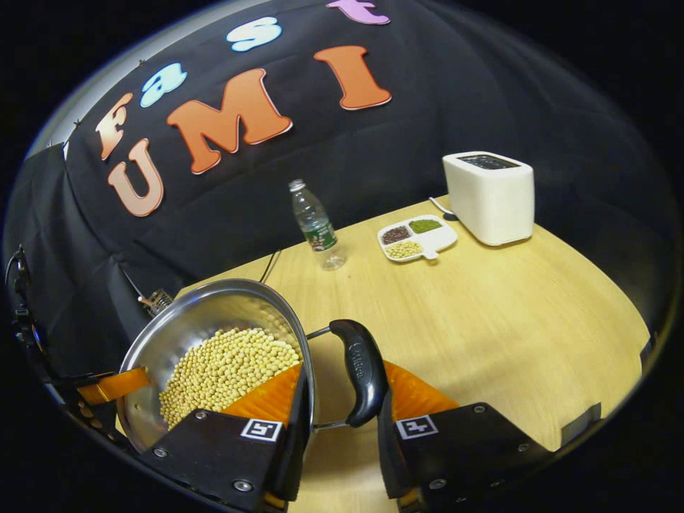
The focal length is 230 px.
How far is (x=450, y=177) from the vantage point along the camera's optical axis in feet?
1.43

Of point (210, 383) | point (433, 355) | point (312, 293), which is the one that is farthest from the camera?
point (312, 293)

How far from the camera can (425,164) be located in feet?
2.15

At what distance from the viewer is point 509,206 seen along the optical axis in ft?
1.02

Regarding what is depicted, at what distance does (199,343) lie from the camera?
0.737ft

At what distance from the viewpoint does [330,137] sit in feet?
1.98

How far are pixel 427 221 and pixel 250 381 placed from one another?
501mm

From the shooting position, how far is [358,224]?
68.4 cm

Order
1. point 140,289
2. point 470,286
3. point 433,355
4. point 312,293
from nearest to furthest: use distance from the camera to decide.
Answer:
point 433,355 → point 470,286 → point 312,293 → point 140,289

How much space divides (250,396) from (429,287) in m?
0.34

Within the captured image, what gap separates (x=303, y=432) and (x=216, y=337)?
0.20 metres

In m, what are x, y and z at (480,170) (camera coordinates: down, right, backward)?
(-0.167, 0.237, -0.313)

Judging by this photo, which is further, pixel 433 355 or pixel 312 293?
pixel 312 293

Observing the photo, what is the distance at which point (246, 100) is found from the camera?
1.622ft

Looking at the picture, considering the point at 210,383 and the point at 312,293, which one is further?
the point at 312,293

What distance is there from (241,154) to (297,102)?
25.2 centimetres

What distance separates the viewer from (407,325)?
1.030 ft

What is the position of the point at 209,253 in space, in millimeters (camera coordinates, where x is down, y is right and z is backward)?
(-17, -509, -777)

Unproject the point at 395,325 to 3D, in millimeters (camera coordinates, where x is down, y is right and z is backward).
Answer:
(117, 82, -323)

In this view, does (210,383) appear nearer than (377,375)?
No

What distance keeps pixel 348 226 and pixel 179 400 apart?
25.39 inches

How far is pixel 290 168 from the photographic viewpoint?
25.54 inches

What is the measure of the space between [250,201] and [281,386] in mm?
706
